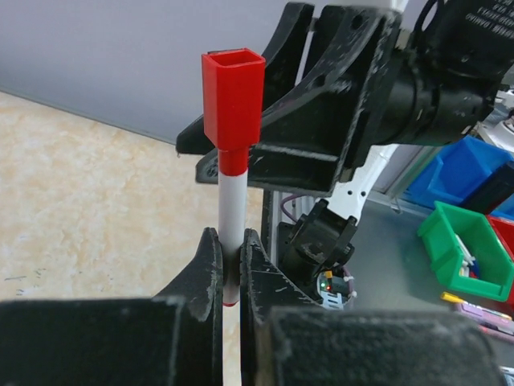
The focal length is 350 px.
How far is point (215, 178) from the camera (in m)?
0.200
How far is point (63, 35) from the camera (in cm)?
68.3
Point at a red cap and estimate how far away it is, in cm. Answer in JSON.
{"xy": [234, 68], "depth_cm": 8.7}
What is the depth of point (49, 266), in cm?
47.4
